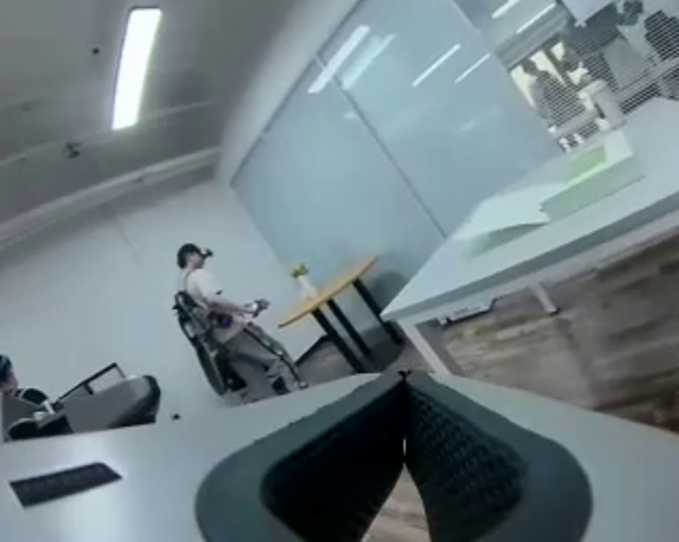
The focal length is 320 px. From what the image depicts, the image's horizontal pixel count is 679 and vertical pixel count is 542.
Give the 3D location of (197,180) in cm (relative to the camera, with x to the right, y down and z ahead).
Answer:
(-176.9, -105.3, 383.3)

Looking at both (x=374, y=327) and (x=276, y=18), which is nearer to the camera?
(x=276, y=18)

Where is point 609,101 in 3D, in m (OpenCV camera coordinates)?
(0.961, -0.591, 0.806)

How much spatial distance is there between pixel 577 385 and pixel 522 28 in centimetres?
183.2

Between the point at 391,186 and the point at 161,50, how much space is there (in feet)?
8.188

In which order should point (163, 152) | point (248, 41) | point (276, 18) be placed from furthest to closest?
point (163, 152) → point (248, 41) → point (276, 18)

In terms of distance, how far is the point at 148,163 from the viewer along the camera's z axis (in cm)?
355.4

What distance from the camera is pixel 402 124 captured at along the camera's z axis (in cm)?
210.0

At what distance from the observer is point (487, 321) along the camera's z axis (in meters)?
1.915

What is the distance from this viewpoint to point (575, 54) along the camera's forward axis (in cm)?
119.1

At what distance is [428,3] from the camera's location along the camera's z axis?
1527 mm

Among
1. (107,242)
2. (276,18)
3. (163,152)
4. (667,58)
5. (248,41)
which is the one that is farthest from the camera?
(163,152)

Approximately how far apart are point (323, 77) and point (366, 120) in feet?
1.710

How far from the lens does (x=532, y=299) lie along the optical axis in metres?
1.725

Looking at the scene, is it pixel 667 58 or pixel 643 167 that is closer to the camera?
pixel 643 167

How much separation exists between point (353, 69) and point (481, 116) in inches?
40.78

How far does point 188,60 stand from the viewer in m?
2.776

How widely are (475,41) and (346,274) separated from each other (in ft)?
6.166

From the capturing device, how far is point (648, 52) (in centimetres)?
93.8

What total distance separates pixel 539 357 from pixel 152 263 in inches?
142.94

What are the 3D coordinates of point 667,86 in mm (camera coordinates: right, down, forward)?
(1664, -904, 959)

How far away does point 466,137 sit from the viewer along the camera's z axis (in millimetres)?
1858

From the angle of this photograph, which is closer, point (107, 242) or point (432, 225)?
point (432, 225)
